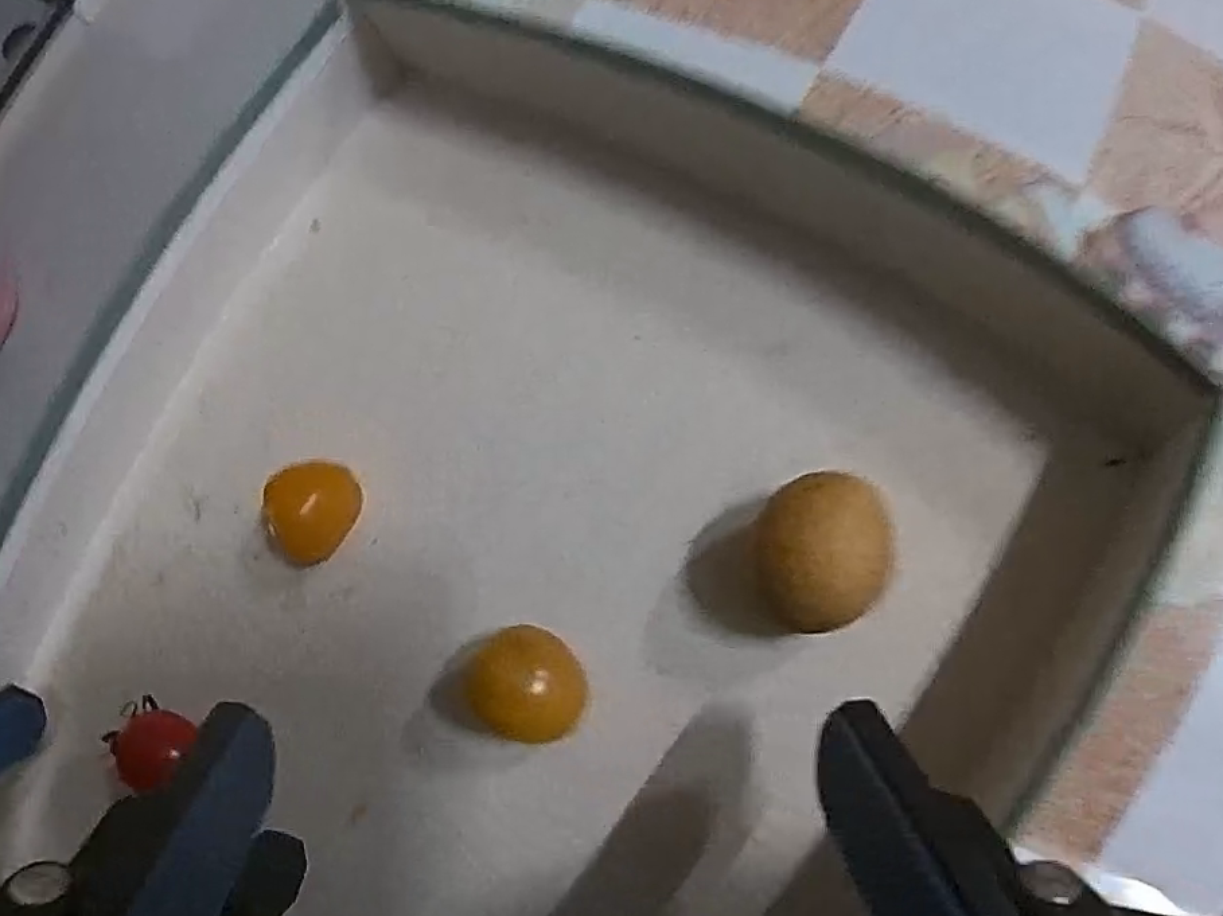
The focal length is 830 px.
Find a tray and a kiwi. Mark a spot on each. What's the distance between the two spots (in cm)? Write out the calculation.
Tray: at (697, 78), depth ≈ 13.7 cm
Kiwi: at (825, 552), depth ≈ 12.4 cm
Difference across the image ≈ 8.7 cm
Depth difference = 13.7 - 12.4 = 1.3 cm
Distance = √(difference across the image² + depth difference²) = √(8.7² + 1.3²) = 8.8 cm
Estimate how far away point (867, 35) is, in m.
0.165
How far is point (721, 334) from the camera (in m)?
0.161
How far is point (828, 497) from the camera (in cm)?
12.6
